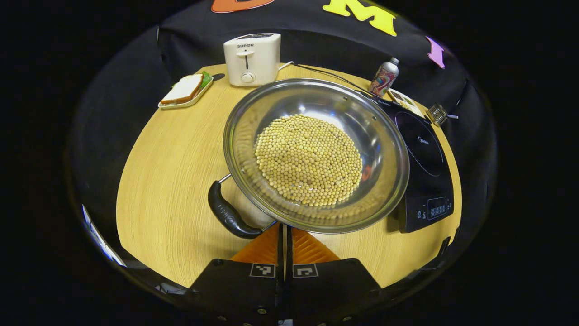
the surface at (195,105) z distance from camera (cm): 26.5
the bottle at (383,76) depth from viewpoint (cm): 27.8
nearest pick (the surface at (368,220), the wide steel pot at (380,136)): surface at (368,220)
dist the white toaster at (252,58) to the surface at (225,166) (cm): 26.5
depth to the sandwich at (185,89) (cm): 24.4
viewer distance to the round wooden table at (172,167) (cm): 19.4
